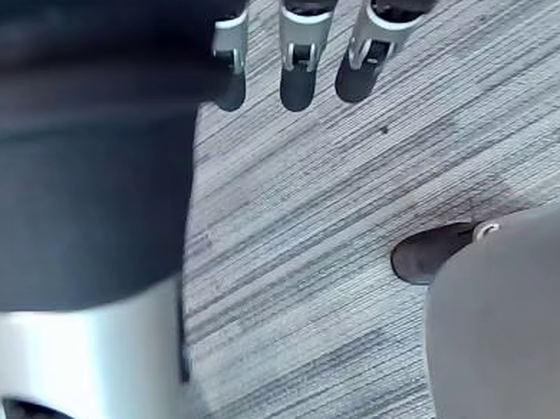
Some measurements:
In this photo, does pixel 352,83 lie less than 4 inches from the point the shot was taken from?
No
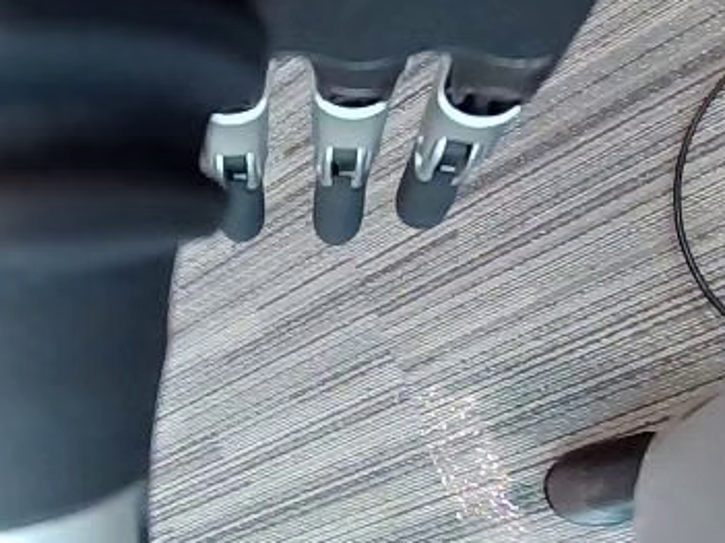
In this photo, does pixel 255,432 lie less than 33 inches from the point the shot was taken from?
Yes
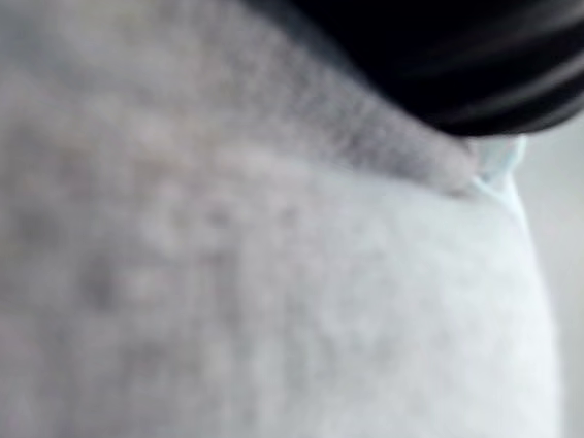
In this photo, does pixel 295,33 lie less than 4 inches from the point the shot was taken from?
Yes
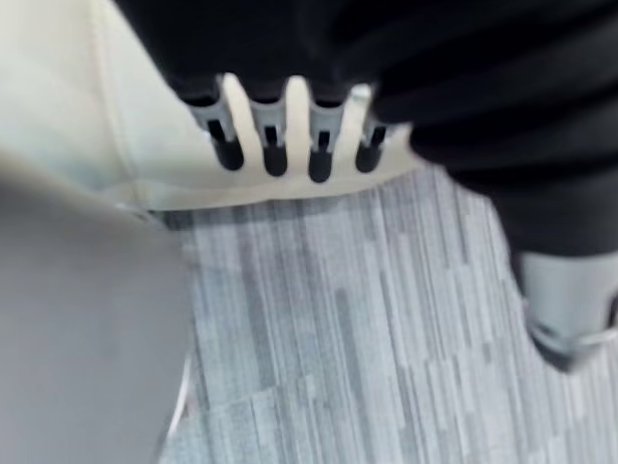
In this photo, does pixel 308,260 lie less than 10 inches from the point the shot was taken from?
No
